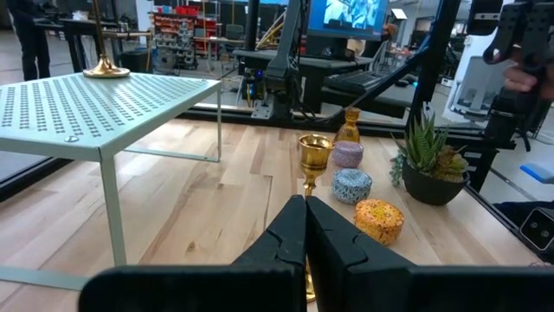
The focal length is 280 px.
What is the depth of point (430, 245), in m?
0.38
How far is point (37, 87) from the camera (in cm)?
36.9
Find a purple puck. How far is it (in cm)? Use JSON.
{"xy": [349, 150], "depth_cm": 57.3}
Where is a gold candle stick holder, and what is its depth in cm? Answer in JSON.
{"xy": [106, 70], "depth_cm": 46.2}
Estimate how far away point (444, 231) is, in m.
0.41
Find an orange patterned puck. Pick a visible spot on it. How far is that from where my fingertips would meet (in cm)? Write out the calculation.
Where the fingertips would meet: at (305, 207), depth ≈ 11.0 cm
Orange patterned puck: at (377, 217), depth ≈ 36.3 cm
Forward = object depth - fingertip depth = 36.3 - 11.0 = 25.3 cm
Right of the fingertips ≈ 11.8 cm
Down from the fingertips ≈ 5.7 cm
Total distance = √(forward² + right² + down²) = √(25.3² + 11.8² + 5.7²) = 28.5 cm
